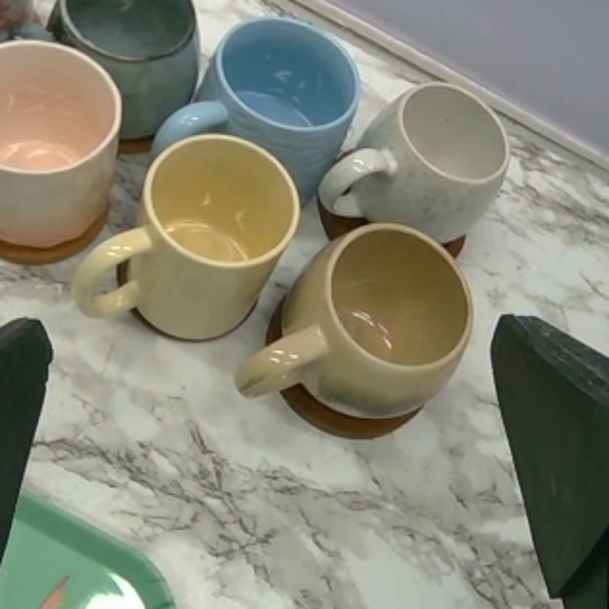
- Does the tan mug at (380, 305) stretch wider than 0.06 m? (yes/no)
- yes
